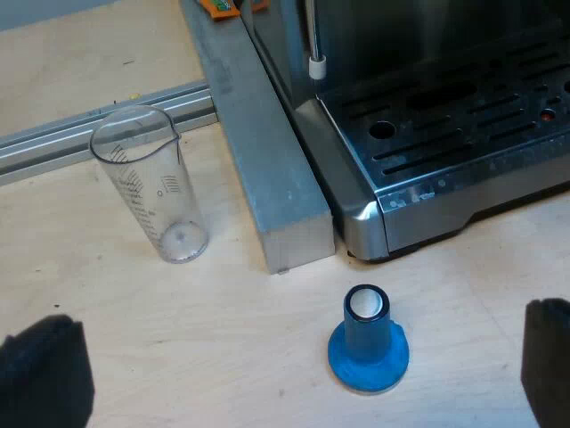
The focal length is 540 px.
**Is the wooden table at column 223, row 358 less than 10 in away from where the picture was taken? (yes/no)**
no

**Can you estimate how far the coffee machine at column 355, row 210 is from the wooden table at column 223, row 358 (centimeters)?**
13.0 cm

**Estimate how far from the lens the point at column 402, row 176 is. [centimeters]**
36.3 cm

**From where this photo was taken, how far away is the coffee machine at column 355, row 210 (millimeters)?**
354 mm

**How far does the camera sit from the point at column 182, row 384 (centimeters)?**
34.9 cm

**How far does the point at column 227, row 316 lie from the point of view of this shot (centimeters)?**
37.7 cm

